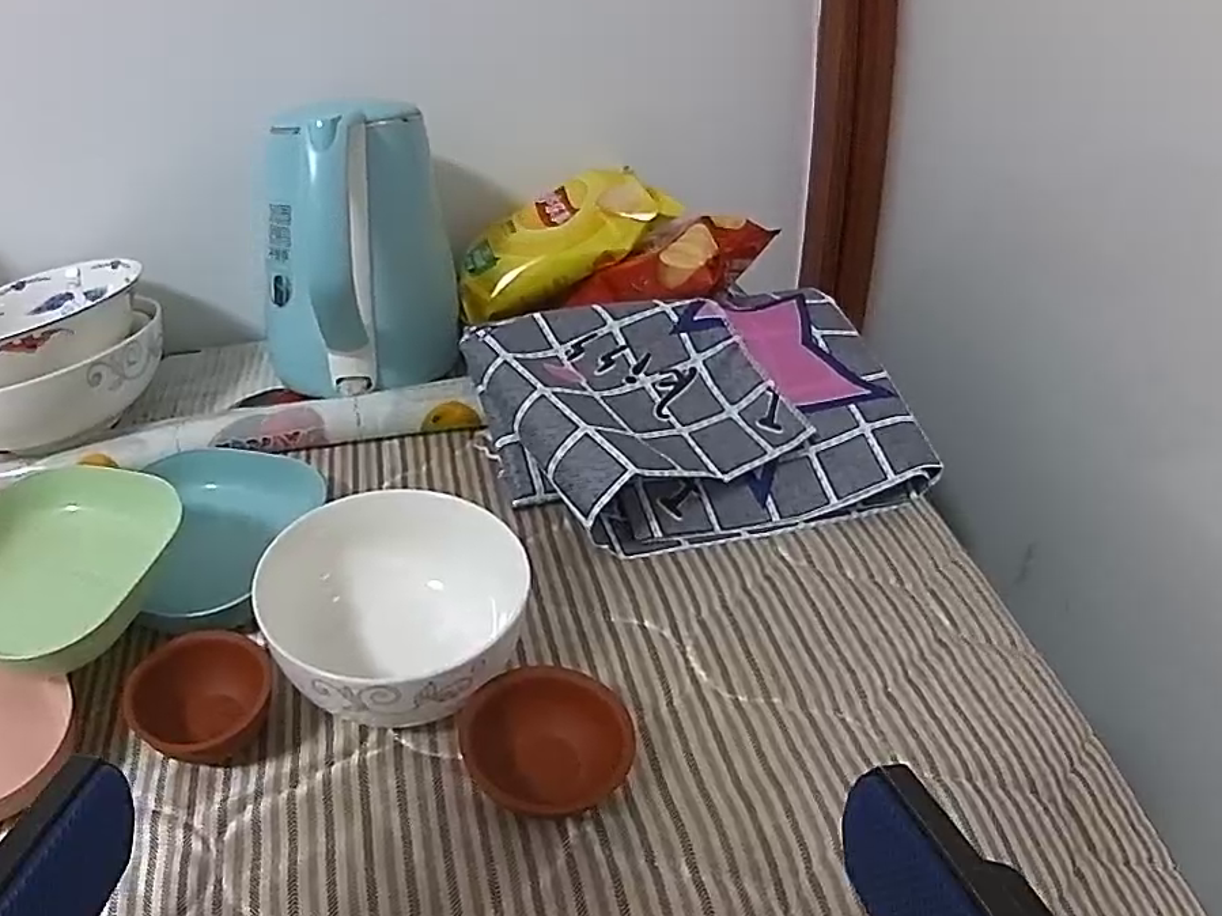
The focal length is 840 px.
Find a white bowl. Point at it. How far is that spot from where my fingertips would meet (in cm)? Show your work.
Where the fingertips would meet: pixel (498, 757), depth ≈ 12.9 cm
White bowl: pixel (386, 597), depth ≈ 40.8 cm
Ahead = object depth - fingertip depth = 40.8 - 12.9 = 27.9 cm
Right of the fingertips ≈ -5.2 cm
Down from the fingertips ≈ -0.2 cm
Straight-line distance = √(ahead² + right² + down²) = √(27.9² + (-5.2)² + (-0.2)²) = 28.4 cm
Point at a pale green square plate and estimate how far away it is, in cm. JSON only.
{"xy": [38, 578], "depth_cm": 40.9}
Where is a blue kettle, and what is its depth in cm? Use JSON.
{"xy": [363, 284], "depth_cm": 52.4}
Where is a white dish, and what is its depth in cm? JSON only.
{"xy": [23, 345], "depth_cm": 48.9}
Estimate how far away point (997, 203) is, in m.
0.498
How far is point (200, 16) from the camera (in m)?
0.535
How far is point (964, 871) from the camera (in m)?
0.077
